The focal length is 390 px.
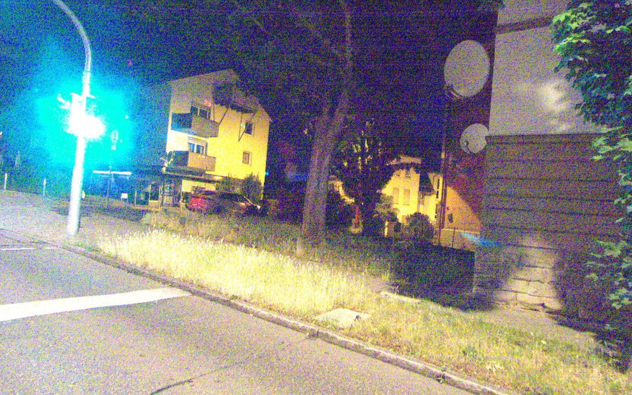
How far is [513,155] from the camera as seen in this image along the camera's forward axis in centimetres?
688

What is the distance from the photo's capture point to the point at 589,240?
614 centimetres

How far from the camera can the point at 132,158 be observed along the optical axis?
107 feet

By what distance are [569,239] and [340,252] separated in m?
5.62

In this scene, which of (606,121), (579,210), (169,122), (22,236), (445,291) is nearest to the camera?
(606,121)

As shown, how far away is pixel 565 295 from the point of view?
624 centimetres

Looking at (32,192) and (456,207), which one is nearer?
(456,207)

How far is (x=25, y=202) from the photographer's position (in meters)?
16.4

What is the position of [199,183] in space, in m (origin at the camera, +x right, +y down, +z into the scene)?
(-9.40, -1.10, 32.87)

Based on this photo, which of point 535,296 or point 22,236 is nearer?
point 535,296

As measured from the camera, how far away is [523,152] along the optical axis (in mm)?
6805

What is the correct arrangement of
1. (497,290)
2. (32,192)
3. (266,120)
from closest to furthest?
1. (497,290)
2. (32,192)
3. (266,120)

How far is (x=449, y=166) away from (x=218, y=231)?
48.1 feet

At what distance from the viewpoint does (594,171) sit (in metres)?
6.17

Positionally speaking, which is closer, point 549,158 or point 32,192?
point 549,158

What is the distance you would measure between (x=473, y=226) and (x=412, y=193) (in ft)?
73.6

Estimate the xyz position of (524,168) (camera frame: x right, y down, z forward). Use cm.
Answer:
(371, -50, 679)

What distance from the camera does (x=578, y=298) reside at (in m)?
6.11

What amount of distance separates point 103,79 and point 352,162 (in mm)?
27831

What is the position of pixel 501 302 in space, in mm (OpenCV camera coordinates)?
(3326, 1797, 6794)

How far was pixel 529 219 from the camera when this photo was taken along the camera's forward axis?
6670mm

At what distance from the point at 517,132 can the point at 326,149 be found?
608cm

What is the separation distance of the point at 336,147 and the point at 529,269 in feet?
22.9
